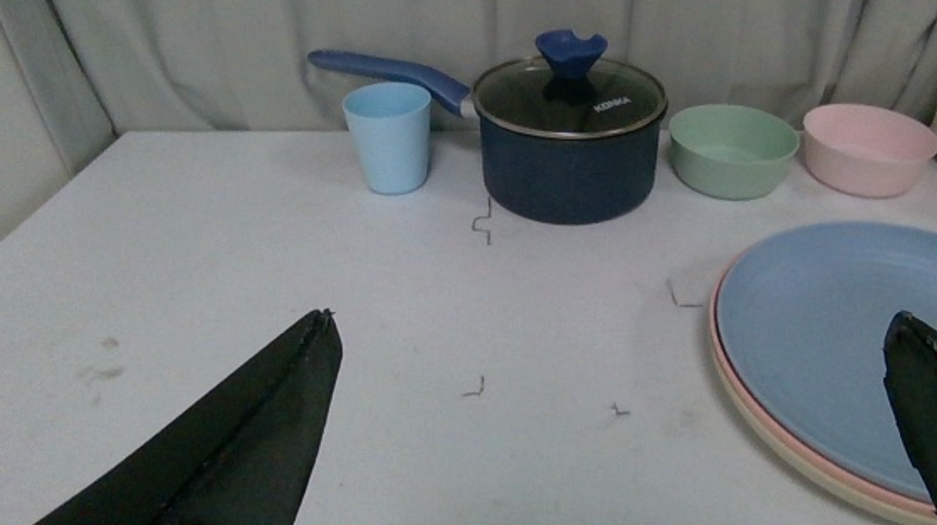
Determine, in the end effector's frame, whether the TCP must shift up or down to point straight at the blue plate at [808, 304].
Move down.
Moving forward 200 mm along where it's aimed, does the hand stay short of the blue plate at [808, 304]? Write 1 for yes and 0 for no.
1
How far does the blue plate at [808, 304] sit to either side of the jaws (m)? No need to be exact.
Estimate: 0.18 m to the right.
